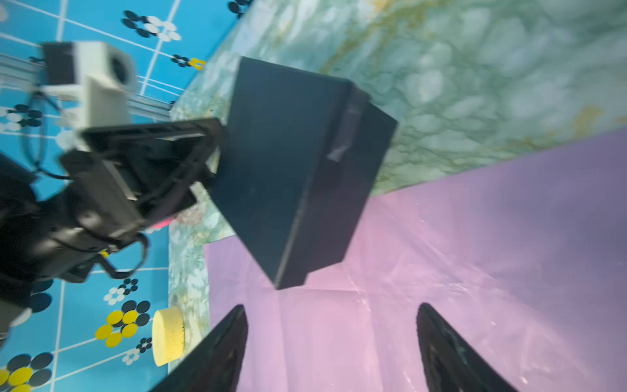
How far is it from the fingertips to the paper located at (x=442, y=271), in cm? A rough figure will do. The paper located at (x=442, y=271) lies roughly 10 centimeters from the fingertips.
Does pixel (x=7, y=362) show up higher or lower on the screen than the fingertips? Pixel (x=7, y=362) is lower in the photo.
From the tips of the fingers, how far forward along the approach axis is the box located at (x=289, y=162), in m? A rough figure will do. The axial distance from the jaws to the box located at (x=289, y=162) is 0.07 meters.
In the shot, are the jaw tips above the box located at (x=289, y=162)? No.
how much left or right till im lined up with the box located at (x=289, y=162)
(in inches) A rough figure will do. In the left-right direction, the box located at (x=289, y=162) is displaced from the claw by 1 inch to the left.
